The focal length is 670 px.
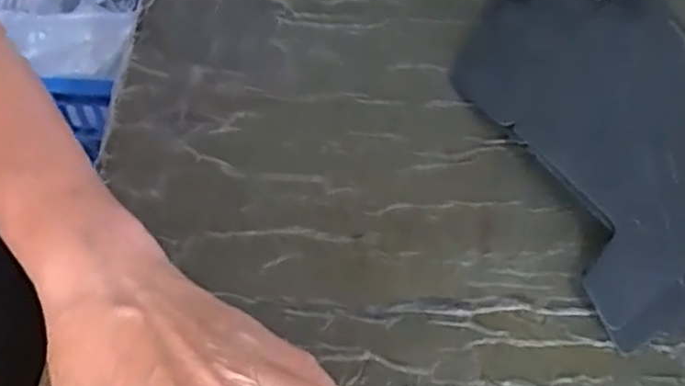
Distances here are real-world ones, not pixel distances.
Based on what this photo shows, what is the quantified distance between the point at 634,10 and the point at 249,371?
321 millimetres

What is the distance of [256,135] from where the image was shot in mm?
385

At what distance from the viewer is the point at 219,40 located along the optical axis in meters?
0.418

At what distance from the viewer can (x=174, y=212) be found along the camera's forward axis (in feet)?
1.158

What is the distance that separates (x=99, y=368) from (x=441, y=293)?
0.165 meters

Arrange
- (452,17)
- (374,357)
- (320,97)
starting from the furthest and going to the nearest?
(452,17) > (320,97) > (374,357)

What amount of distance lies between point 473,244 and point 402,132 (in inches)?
3.12

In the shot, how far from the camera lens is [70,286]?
27.1cm

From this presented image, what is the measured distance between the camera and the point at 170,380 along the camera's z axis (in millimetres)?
260

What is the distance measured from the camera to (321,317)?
0.331m

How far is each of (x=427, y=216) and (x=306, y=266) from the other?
0.073 metres

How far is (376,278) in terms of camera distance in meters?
0.345

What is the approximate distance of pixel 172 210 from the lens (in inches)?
13.91

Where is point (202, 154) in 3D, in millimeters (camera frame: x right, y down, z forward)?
(-79, -22, 375)

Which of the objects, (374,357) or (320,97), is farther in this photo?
(320,97)

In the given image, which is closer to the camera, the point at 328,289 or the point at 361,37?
the point at 328,289

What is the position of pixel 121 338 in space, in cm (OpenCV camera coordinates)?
(-8.5, 5.5, 26.5)

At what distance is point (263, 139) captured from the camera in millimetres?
383

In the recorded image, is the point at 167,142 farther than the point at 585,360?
Yes

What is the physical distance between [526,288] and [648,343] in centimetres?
6.1

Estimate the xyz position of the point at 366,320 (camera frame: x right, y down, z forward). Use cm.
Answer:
(1.1, 6.0, 33.4)

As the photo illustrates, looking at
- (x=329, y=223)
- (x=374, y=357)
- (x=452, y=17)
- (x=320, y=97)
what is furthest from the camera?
(x=452, y=17)

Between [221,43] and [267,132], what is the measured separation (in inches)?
3.00
